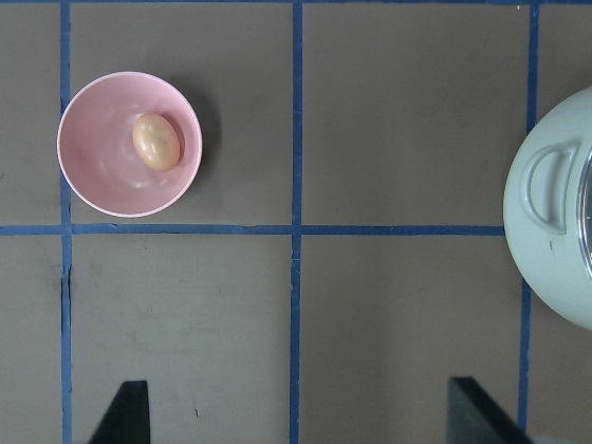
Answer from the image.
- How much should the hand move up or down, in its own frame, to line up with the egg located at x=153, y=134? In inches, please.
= up: 4.0
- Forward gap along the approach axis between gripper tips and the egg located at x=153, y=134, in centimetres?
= 32.0
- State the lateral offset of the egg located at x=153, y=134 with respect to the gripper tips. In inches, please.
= left: 4.4
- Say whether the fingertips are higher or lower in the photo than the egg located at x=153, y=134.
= lower
